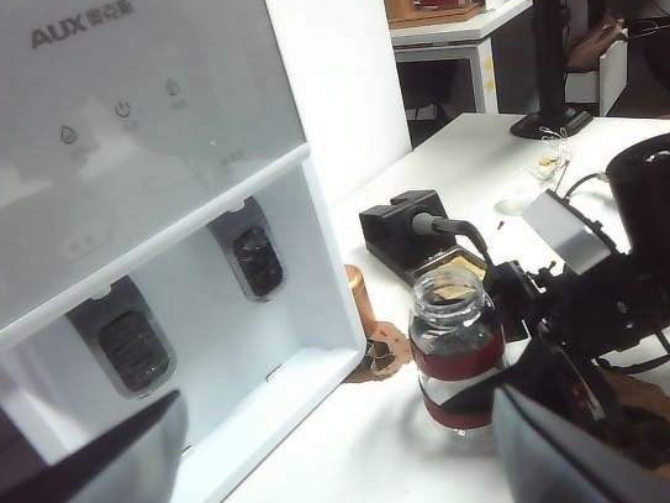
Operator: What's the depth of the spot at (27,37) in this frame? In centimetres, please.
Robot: I'd estimate 26.6 cm.
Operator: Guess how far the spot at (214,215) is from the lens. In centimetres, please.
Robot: Maybe 34.9 cm.
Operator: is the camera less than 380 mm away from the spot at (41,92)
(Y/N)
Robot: Y.
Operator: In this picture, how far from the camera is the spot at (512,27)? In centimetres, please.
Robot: 138.4 cm or so.
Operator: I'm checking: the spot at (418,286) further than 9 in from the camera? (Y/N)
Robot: Y.
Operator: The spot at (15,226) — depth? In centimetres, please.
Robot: Its depth is about 27.7 cm.
